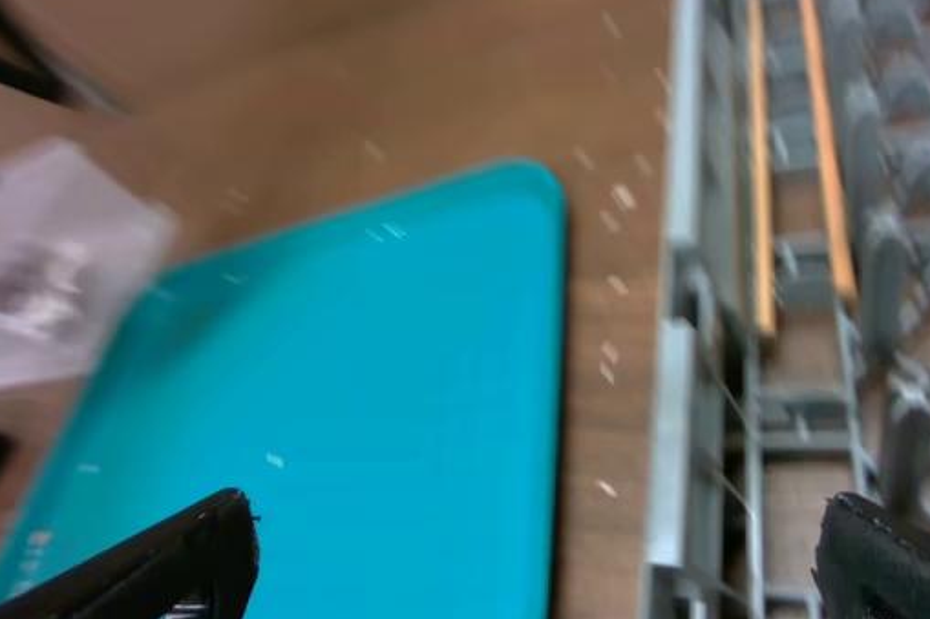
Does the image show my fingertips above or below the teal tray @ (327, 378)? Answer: below
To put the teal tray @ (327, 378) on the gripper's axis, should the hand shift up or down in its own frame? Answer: down
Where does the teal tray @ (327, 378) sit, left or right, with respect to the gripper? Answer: left
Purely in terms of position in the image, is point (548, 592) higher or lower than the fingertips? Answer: lower
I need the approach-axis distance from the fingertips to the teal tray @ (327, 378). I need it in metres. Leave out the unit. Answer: 0.244
